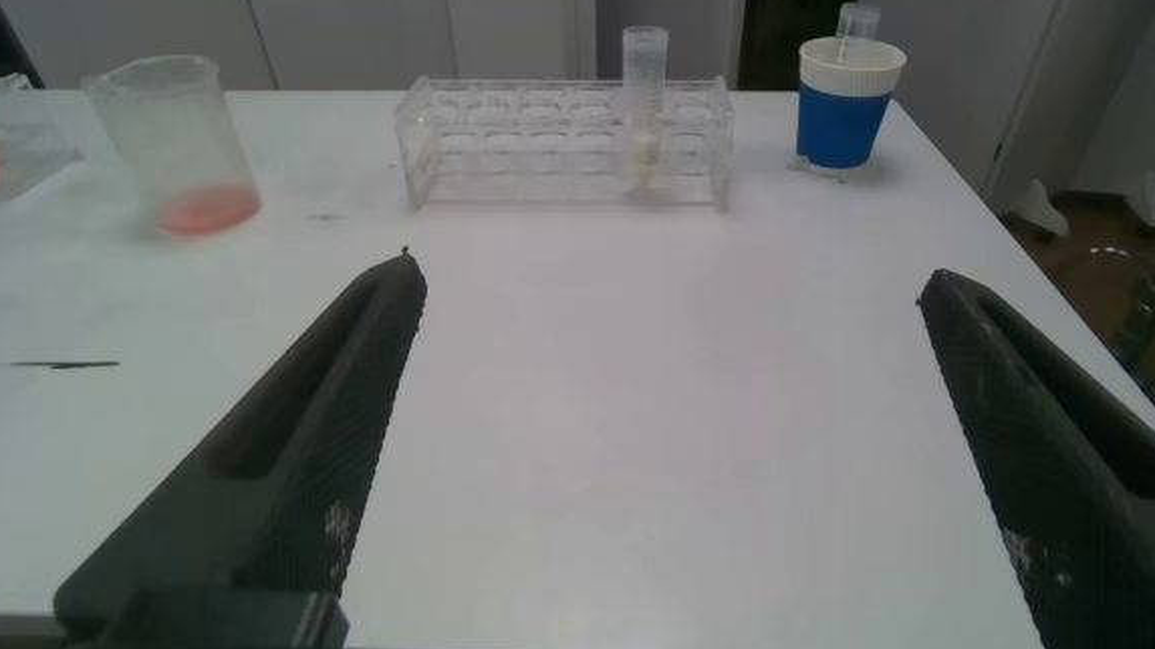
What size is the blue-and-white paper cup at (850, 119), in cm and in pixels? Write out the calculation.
Physical size ≈ 9.6 cm
Edges: (848, 167), (854, 40)
Size in pixels = √((854 − 848)² + (167 − 40)²) = 127 px
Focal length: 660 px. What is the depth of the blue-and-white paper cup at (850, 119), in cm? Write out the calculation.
Depth = focal length × physical size ÷ size in pixels = 660 × 9.6 ÷ 127 = 49.9 cm
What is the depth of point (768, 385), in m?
0.344
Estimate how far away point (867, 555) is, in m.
0.269
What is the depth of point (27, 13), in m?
1.206
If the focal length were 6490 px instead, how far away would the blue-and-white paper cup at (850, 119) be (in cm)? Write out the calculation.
Depth = focal length × physical size ÷ size in pixels = 6490 × 9.6 ÷ 127 = 490.6 cm
